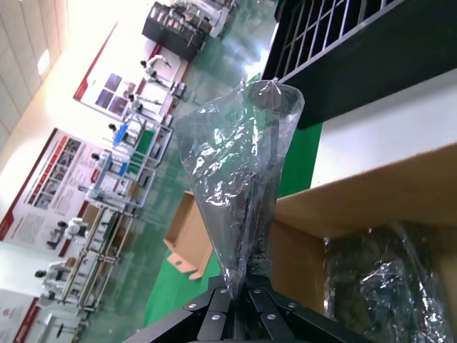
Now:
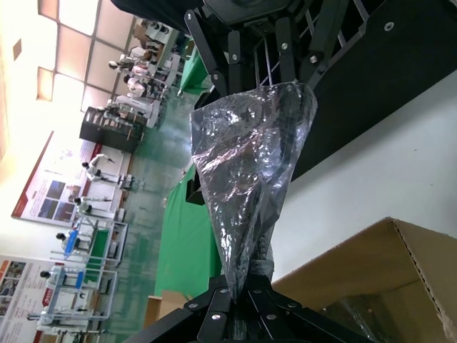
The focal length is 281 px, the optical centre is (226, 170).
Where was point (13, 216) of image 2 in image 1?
[74, 98]
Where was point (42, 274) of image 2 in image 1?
[93, 156]
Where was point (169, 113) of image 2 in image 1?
[236, 26]
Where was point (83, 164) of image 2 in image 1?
[141, 62]
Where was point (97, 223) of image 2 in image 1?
[145, 122]
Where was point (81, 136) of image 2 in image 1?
[143, 32]
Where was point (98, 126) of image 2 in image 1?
[161, 25]
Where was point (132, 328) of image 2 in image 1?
[160, 220]
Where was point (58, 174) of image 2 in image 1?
[117, 67]
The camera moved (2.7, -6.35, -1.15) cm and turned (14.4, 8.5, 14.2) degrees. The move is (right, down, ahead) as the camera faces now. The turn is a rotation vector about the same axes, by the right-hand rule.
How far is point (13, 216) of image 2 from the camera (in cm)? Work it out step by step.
Match in image 1: (74, 98)
Lens distortion: small
Corrected for the turn = (74, 98) rotated by (-14.4, -8.5, -14.2) degrees = (13, 214)
Disparity in y = 214 - 216 = -2 px, too small to triangulate
Depth by eye: about 614.4 cm
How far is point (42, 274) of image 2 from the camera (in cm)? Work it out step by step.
Match in image 1: (93, 156)
Lens distortion: small
Corrected for the turn = (93, 156) rotated by (-14.4, -8.5, -14.2) degrees = (42, 272)
Disparity in y = 272 - 274 = -2 px, too small to triangulate
Depth by eye: about 563.9 cm
